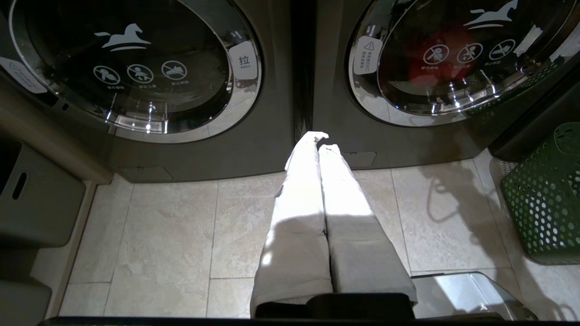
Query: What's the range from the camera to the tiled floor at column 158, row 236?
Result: 108.7 centimetres
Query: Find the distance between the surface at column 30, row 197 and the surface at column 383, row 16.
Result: 107.1 centimetres
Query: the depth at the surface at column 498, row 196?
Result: 110.3 centimetres
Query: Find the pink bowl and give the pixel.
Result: I can't answer that: there isn't a pink bowl in the photo.
